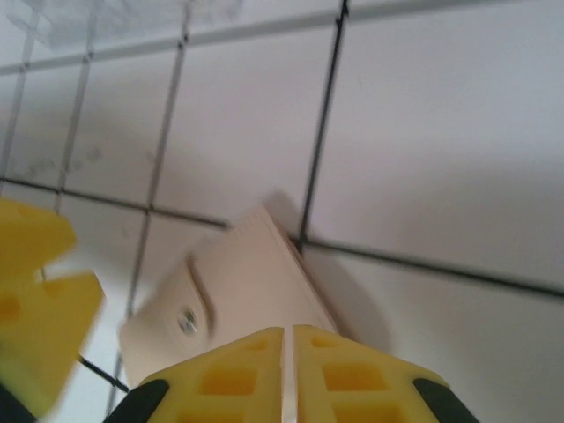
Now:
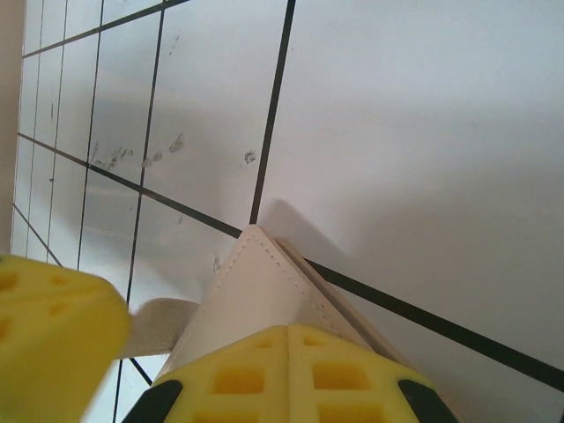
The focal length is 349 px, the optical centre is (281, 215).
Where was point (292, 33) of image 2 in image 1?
[176, 82]
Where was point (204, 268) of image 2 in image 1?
[115, 237]
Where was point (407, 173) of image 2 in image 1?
[234, 155]
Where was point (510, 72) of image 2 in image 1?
[272, 105]
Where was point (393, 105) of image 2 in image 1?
[227, 121]
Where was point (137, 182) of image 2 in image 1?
[58, 187]
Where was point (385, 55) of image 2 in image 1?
[224, 96]
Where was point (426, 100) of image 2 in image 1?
[242, 118]
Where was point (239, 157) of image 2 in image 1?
[142, 157]
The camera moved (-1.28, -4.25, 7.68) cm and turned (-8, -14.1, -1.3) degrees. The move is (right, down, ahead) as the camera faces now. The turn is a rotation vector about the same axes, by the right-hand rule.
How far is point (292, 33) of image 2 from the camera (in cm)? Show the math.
Match in image 1: (176, 82)
Lens distortion: small
With the camera's turn undone = (176, 82) rotated by (8, 14.1, 1.3) degrees = (265, 28)
Disparity in x = 265 - 292 = -27 px
Pixels from centre = 265 - 281 = -16 px
Depth = (focal length * move right - pixels from centre * move ahead) / disparity = (349 * (-1.28) - (-16) * 7.68) / (-27) = (-446.72 - (-122.88)) / (-27) = -323.84 / (-27) = 12.0 cm
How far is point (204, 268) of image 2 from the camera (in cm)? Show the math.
Match in image 1: (115, 237)
Lens distortion: small
With the camera's turn undone = (115, 237) rotated by (8, 14.1, 1.3) degrees = (211, 186)
Disparity in y = 186 - 268 = -82 px
Pixels from centre = 186 - 215 = -29 px
Depth = (focal length * move down - pixels from centre * move ahead) / disparity = (349 * (-4.25) - (-29) * 7.68) / (-82) = (-1483.25 - (-222.72)) / (-82) = -1260.53 / (-82) = 15.4 cm
